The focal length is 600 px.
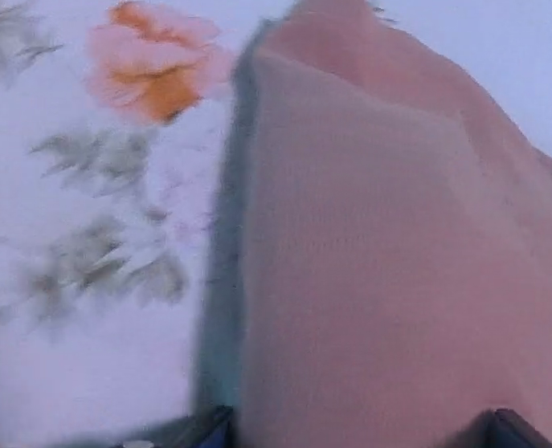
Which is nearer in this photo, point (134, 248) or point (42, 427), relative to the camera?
point (42, 427)

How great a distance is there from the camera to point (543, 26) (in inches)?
17.05

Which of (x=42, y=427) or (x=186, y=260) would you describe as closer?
(x=42, y=427)

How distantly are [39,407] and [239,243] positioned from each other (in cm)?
8.2

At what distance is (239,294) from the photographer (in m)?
0.180

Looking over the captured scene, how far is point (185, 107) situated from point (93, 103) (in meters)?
0.034

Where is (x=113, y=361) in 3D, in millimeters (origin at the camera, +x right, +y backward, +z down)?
(-44, -151, 35)

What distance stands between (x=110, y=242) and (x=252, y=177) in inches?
1.93

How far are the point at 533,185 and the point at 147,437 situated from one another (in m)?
0.189

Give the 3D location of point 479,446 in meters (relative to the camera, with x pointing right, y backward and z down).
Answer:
(0.053, -0.143, 0.059)

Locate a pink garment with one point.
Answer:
(421, 283)

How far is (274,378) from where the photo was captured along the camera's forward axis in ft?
0.475

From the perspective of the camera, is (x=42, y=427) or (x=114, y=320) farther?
(x=114, y=320)

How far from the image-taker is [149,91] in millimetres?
204

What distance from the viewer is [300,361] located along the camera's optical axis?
147mm

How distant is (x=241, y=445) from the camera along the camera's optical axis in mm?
137

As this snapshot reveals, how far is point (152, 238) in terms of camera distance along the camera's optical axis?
176mm

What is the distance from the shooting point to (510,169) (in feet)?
0.793
